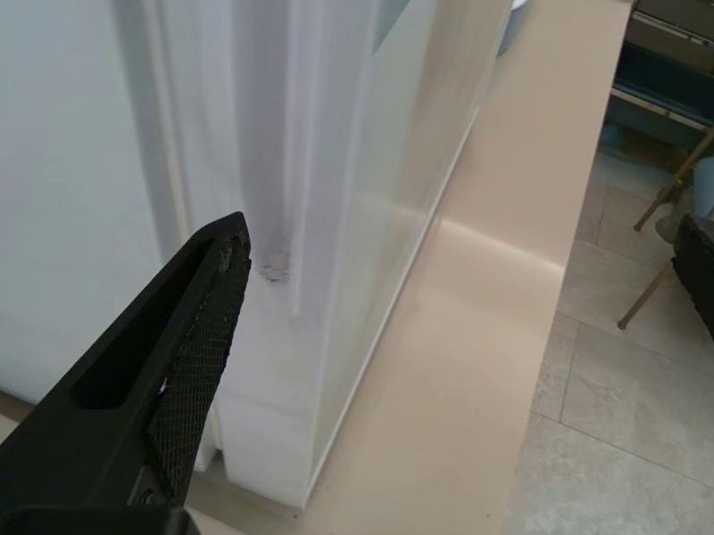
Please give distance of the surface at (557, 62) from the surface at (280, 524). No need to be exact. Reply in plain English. They're about 57 cm apart.
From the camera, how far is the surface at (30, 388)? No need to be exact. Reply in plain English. Depth: 28 cm.
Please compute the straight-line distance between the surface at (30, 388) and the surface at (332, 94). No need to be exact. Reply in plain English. roughly 24 cm
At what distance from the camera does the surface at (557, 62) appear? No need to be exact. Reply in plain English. Looks like 64 cm.
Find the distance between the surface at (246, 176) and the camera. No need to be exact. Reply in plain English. That's 13 cm.
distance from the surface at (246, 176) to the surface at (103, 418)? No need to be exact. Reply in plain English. Approximately 7 cm.
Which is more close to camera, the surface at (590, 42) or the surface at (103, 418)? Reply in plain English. That's the surface at (103, 418).
